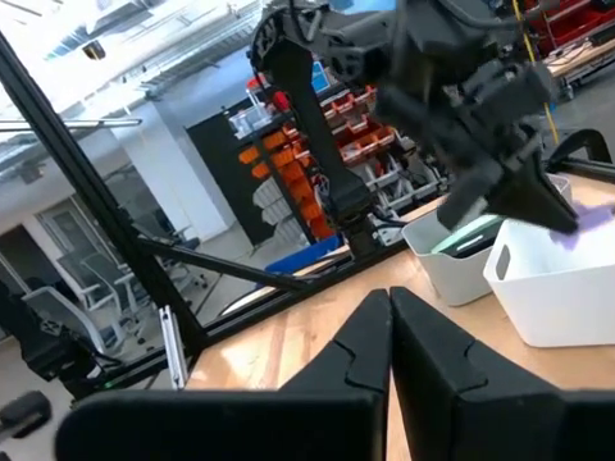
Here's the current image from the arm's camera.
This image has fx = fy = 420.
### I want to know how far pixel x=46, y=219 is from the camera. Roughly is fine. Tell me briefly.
15 ft or so.

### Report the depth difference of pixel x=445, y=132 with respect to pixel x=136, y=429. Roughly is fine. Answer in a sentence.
Pixel x=445, y=132 is farther by 1 ft.

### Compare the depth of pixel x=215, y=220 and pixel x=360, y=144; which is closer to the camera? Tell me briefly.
Should be pixel x=360, y=144.

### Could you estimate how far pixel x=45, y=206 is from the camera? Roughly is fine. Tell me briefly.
Around 15 ft.

